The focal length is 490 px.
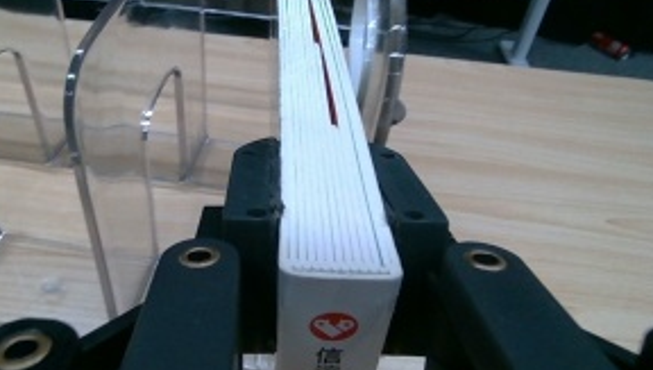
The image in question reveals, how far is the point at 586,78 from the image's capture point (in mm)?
414

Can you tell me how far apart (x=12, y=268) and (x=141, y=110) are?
0.348 ft

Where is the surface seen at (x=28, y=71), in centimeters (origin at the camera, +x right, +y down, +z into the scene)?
(-15.2, -5.8, 23.5)

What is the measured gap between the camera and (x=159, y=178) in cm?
26.9

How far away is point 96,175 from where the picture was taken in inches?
5.71

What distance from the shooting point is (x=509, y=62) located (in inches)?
71.14

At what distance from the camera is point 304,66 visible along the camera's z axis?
12.4 cm

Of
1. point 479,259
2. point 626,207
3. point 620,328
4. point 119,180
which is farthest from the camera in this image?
point 626,207

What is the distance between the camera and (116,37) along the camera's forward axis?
0.138 metres

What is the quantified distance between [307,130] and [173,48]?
0.442ft

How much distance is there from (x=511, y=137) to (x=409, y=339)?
0.925 feet

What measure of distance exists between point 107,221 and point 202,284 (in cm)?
11.0

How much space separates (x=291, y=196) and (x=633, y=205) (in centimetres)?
28.5

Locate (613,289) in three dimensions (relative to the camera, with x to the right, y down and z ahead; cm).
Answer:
(13.6, 5.0, 25.2)

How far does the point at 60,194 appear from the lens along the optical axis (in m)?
0.252

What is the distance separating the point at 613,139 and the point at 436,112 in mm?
117

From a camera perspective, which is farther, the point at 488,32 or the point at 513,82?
the point at 488,32

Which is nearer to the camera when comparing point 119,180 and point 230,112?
point 119,180

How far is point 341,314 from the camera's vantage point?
0.074m

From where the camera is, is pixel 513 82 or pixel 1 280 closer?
pixel 1 280

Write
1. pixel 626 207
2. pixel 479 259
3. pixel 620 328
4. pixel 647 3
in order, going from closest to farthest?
pixel 479 259 → pixel 620 328 → pixel 626 207 → pixel 647 3

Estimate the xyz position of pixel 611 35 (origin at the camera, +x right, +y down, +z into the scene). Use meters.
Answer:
(1.111, -0.592, 2.037)

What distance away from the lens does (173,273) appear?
67 millimetres
